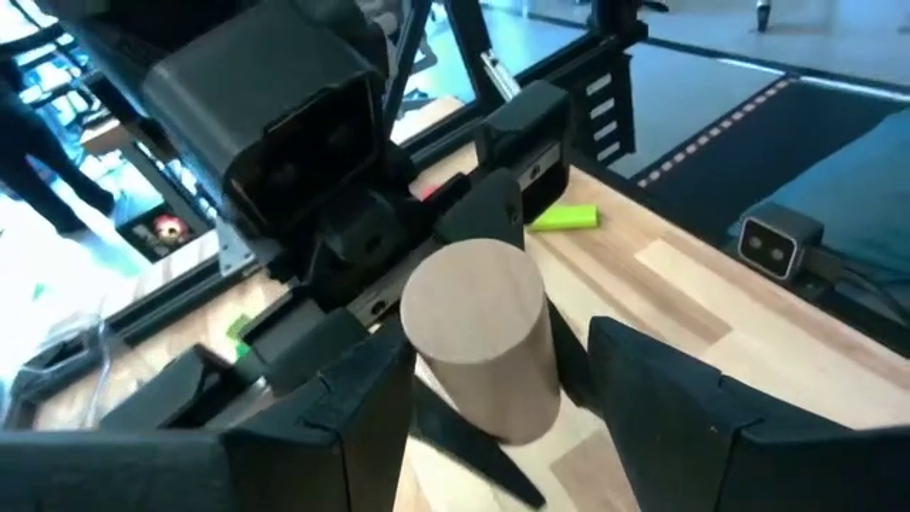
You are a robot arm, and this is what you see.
(1) how far is the cylinder at 482,342 away from the gripper tips
[A] 2 centimeters [B] 5 centimeters
Solution: [A]
